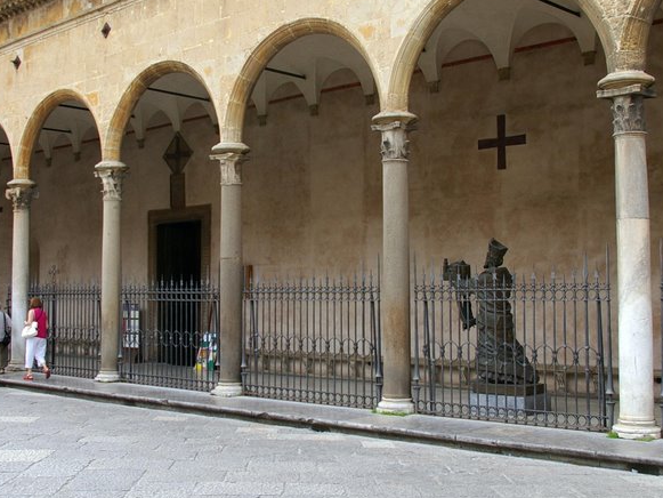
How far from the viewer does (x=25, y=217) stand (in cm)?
1568

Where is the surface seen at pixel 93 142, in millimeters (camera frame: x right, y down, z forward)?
(-5505, -2461, 20499)

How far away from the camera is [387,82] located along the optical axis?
10.3 metres

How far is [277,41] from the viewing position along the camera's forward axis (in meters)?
11.7

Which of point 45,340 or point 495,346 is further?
point 45,340

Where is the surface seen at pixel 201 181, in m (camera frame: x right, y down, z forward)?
(-2.62, -1.37, 18.02)

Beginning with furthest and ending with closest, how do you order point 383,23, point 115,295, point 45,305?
point 45,305 > point 115,295 > point 383,23

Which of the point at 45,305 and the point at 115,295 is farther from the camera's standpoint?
the point at 45,305

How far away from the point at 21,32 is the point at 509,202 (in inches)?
360

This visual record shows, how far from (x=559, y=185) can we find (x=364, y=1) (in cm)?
425

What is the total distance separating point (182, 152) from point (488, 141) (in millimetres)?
7139

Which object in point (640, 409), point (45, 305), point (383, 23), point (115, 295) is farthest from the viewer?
point (45, 305)

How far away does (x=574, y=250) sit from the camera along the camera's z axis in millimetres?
12819

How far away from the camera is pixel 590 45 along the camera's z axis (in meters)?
12.5

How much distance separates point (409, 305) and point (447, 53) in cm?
544

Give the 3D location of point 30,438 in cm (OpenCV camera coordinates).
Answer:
(-307, 192, 915)

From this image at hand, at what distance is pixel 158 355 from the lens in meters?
15.3

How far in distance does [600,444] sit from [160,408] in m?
5.86

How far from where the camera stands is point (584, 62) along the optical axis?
12.7m

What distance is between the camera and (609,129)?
40.9ft

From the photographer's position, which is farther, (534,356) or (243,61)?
(243,61)

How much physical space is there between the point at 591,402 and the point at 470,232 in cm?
329

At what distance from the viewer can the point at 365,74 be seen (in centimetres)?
1479
